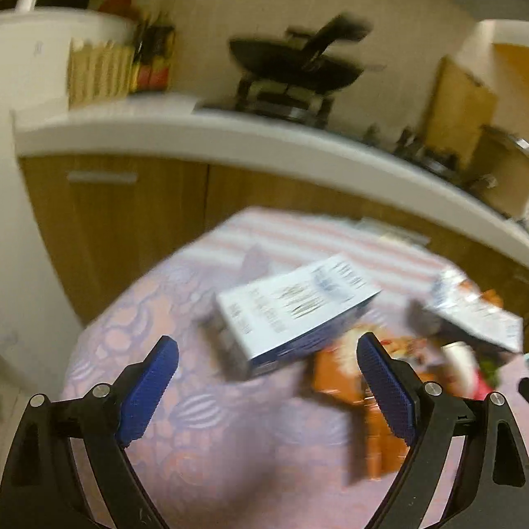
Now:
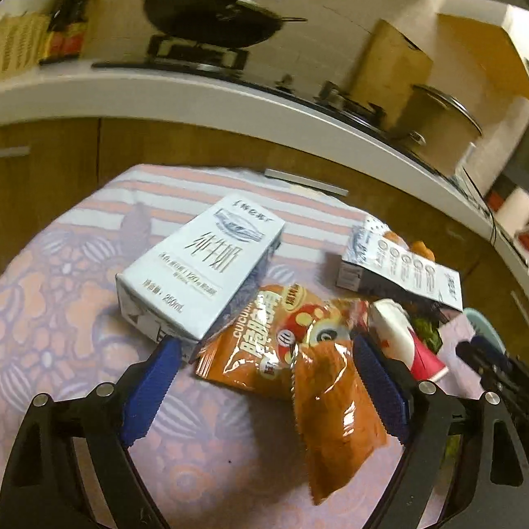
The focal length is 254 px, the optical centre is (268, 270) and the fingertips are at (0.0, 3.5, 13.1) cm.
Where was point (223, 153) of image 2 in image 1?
[324, 201]
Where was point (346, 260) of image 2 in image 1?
[427, 307]
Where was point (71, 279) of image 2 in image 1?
[200, 307]
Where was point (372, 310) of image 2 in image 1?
[445, 351]
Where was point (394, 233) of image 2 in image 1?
[468, 282]
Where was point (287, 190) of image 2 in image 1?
[379, 238]
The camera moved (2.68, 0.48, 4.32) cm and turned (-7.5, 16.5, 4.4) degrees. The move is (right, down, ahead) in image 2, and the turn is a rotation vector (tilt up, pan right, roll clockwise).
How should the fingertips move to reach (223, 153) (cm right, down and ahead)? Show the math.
In image 1: (324, 201)
Lens distortion: too large to triangulate
Estimated depth ≈ 29.5 cm
Right of the camera ≈ -5.7 cm
Down from the camera ≈ -14.9 cm
Offset = (right, down, depth) − fingertips = (-5.7, -14.9, 29.5) − (0.0, 3.5, 13.1) = (-5.7, -18.4, 16.4) cm
If I closed now, would that point be between the fingertips? no
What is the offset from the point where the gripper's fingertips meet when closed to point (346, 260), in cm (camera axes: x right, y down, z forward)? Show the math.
In image 1: (427, 307)
Lens distortion: too large to triangulate
Estimated depth ≈ 21.0 cm
Right of the camera ≈ 6.7 cm
Down from the camera ≈ -0.9 cm
Offset = (right, down, depth) − fingertips = (6.7, -0.9, 21.0) − (0.0, 3.5, 13.1) = (6.7, -4.4, 7.9) cm
If I closed now, would that point be between the fingertips? no
